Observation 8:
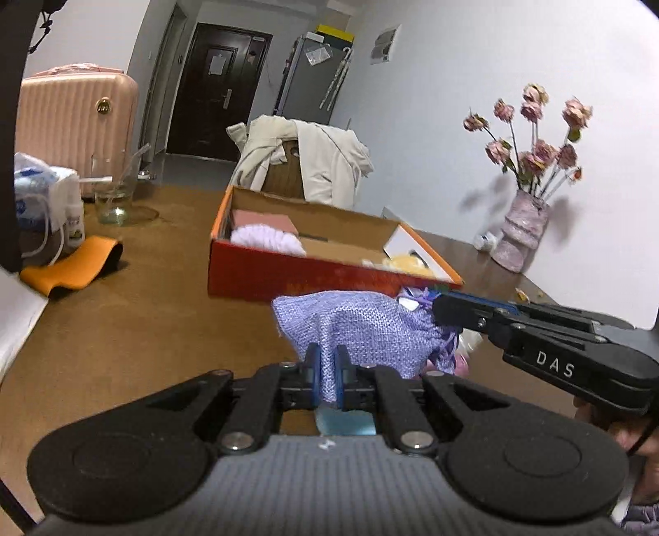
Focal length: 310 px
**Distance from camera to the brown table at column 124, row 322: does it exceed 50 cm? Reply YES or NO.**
NO

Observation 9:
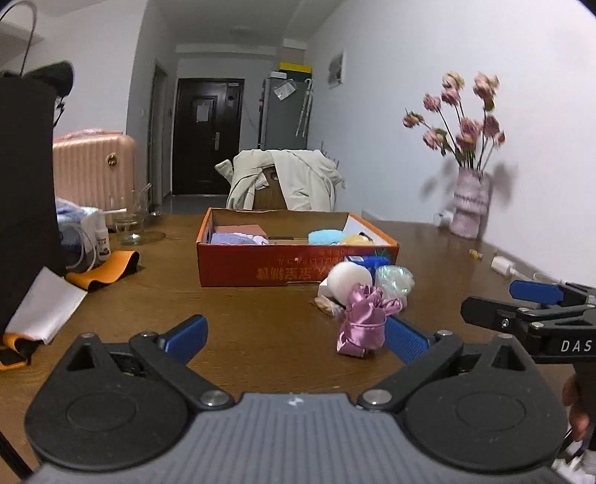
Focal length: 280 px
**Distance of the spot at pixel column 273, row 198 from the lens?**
About 132.5 cm

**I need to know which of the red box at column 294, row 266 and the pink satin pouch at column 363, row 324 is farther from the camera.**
The red box

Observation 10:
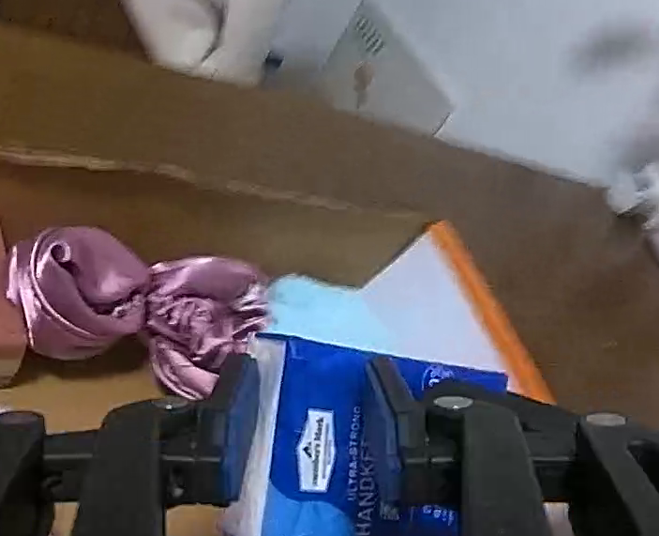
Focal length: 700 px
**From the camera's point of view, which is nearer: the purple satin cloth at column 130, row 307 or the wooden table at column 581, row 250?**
The purple satin cloth

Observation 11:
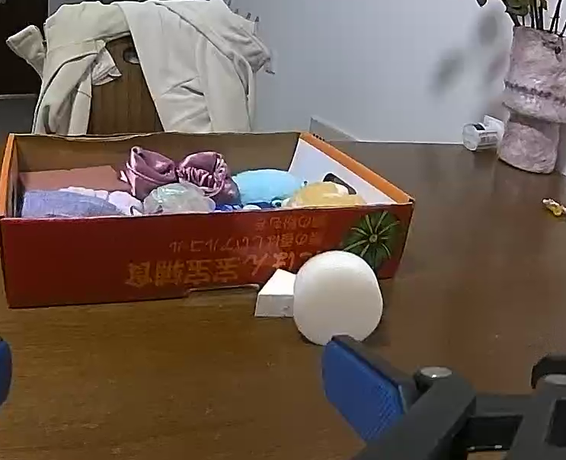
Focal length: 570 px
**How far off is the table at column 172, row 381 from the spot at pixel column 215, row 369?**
About 3.0 cm

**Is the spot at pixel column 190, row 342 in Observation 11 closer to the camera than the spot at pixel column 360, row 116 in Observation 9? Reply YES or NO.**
YES

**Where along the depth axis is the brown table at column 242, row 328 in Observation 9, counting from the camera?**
About 32.6 cm

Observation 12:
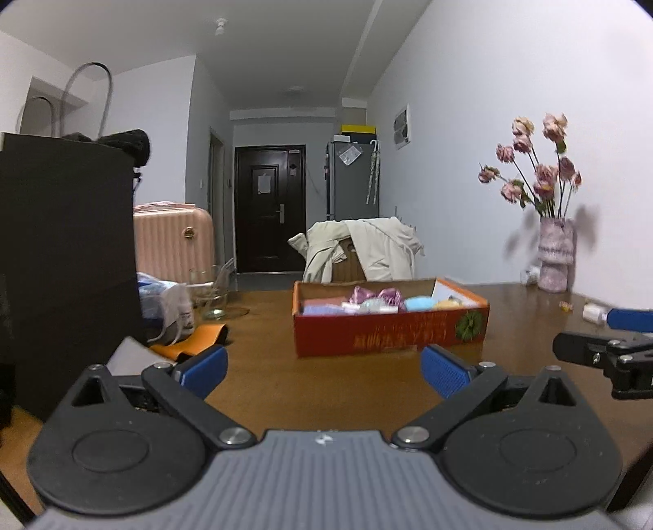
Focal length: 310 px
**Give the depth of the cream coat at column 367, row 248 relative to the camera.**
About 138.9 cm

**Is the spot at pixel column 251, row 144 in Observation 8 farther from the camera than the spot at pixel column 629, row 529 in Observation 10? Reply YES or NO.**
YES

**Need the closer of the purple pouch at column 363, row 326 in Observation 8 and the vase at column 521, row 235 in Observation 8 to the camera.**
The purple pouch

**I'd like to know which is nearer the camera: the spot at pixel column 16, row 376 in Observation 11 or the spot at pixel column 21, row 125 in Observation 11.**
The spot at pixel column 16, row 376 in Observation 11

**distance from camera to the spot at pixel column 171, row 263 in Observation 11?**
About 40.2 cm

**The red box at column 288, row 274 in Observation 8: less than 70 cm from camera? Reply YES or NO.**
YES

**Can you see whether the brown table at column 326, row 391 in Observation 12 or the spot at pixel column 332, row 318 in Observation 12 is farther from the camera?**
The spot at pixel column 332, row 318 in Observation 12

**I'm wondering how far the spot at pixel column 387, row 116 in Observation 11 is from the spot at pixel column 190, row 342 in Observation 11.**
About 122.2 cm

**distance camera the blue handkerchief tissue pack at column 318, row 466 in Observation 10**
About 14.0 cm

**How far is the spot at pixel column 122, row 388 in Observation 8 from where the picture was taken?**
About 19.0 cm

